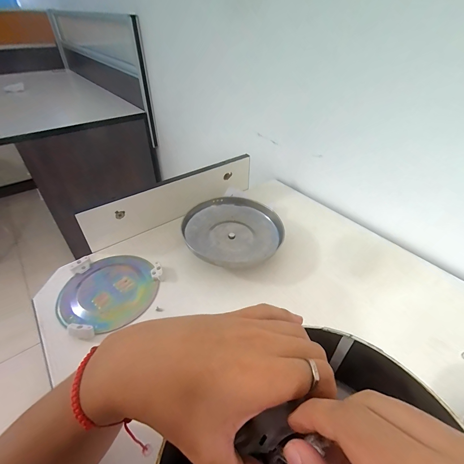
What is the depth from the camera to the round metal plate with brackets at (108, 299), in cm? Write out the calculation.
Opposite edges: (58, 293), (157, 293)
Real size across the line of sight ≈ 16.6 cm
Size in pixels = 157 − 58 = 99 px
Focal length ≈ 260 px
Depth = focal length × real size / size in pixels = 260 × 16.6 / 99 = 43.6 cm
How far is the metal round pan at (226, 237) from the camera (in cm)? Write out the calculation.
Opposite edges: (181, 232), (285, 232)
Real size across the line of sight ≈ 20.1 cm
Size in pixels = 285 − 181 = 104 px
Depth = focal length × real size / size in pixels = 260 × 20.1 / 104 = 50.2 cm
